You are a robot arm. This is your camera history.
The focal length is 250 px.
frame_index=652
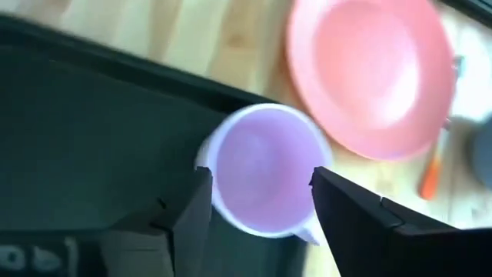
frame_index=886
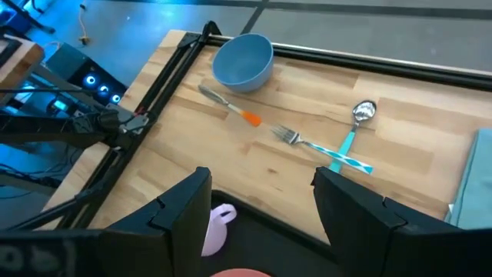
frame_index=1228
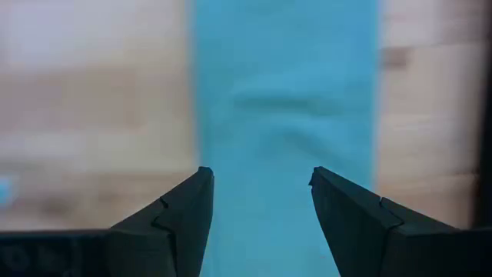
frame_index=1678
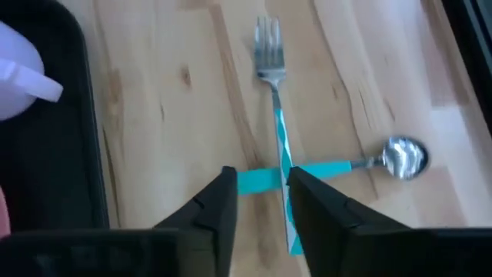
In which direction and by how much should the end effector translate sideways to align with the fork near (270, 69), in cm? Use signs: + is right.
1.4
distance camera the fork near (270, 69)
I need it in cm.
23.8
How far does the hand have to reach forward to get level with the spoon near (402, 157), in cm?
11.1
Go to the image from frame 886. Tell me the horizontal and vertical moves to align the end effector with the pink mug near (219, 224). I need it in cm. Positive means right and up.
[-5.5, -23.4]
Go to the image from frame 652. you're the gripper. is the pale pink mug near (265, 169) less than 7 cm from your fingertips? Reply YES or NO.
NO
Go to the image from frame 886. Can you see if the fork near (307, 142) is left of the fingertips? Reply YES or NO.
NO
